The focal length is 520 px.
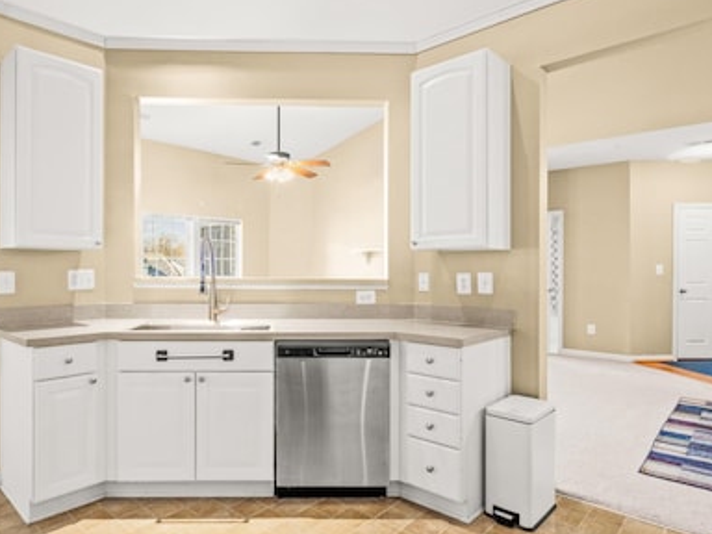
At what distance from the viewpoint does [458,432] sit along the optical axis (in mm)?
2492

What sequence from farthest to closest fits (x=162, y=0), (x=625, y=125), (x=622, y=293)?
(x=622, y=293) > (x=625, y=125) > (x=162, y=0)

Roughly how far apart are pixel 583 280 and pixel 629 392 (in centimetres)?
225

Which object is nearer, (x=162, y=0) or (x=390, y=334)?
(x=390, y=334)

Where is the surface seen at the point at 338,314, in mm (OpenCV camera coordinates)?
(-127, 295, 3218)

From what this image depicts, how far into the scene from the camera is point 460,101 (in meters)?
2.82

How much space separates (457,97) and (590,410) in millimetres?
3055

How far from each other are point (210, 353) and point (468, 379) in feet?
4.15

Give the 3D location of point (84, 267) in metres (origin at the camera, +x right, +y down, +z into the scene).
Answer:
(-1.63, 0.01, 2.92)

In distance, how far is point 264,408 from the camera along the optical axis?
259cm

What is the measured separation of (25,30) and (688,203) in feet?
24.5

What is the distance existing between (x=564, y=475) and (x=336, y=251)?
5218 mm

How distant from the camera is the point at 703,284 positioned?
708 cm

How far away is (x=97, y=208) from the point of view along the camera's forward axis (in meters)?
2.77

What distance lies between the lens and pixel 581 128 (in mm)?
5850

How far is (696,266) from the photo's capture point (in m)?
7.07

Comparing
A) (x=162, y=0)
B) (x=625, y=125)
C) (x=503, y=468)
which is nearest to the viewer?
(x=503, y=468)

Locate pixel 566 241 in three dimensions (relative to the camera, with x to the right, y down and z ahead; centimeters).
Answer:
(277, -33, 730)

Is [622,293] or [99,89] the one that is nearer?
[99,89]

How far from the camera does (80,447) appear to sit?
240 centimetres

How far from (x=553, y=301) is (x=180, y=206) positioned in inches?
210

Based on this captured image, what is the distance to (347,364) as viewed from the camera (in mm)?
2625
